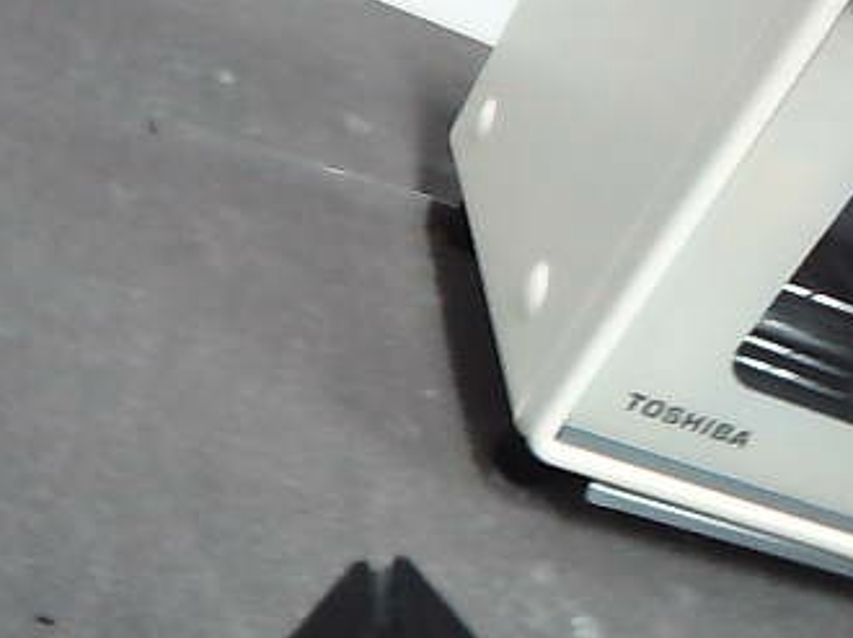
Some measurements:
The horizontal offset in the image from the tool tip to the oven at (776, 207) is 10 centimeters to the right.
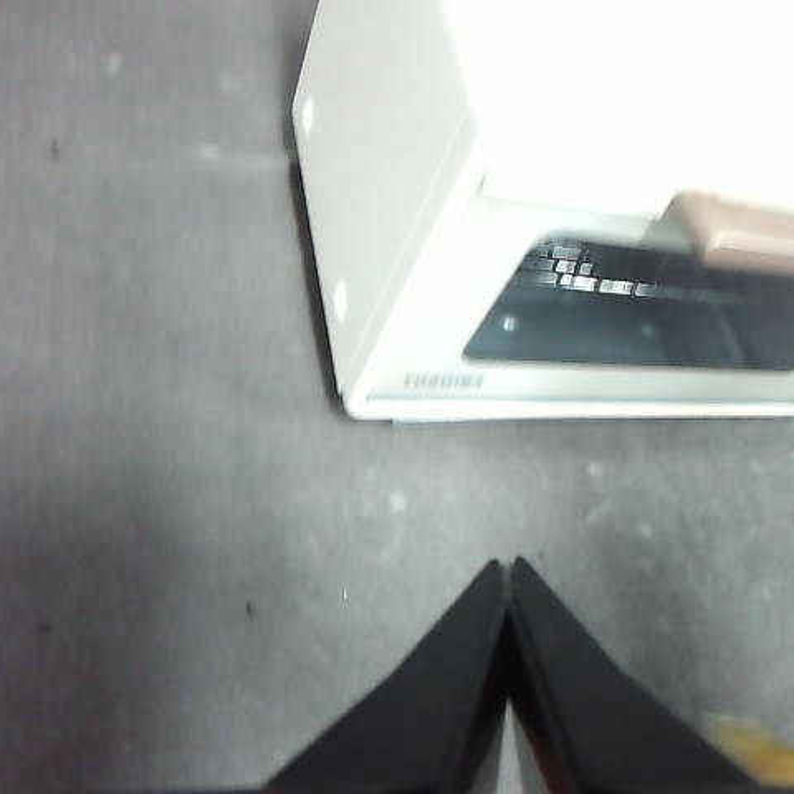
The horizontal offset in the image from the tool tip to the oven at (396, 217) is 4 centimeters to the left.
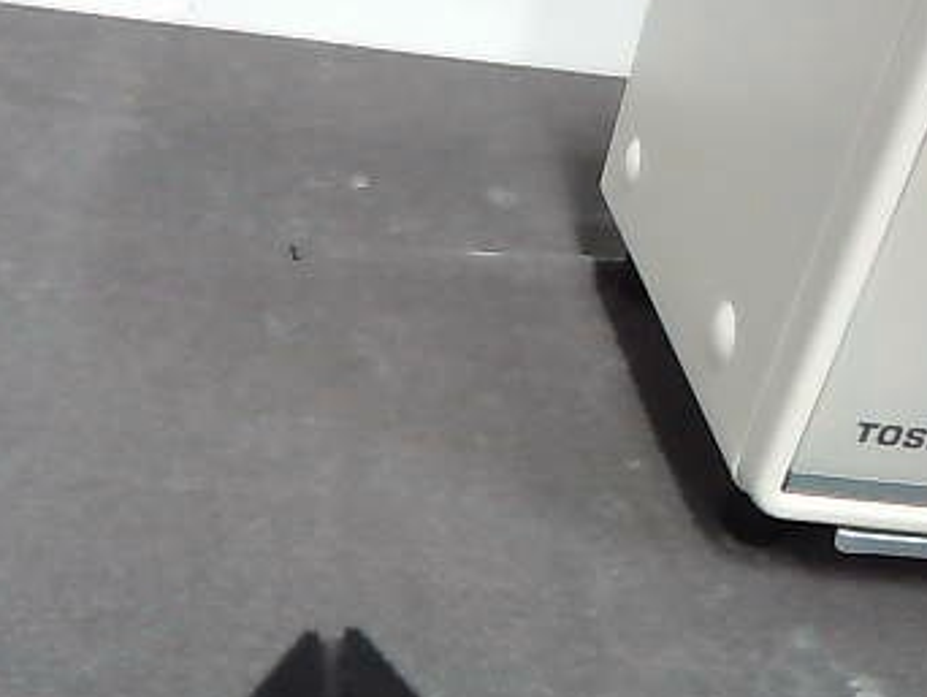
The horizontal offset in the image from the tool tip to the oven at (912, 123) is 12 centimeters to the right.
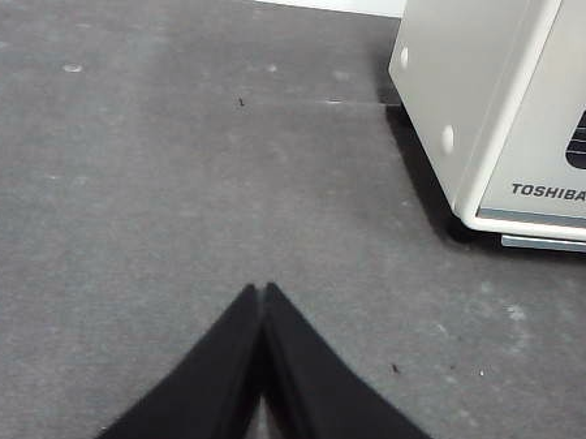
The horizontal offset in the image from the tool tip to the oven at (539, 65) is 13 centimeters to the right.
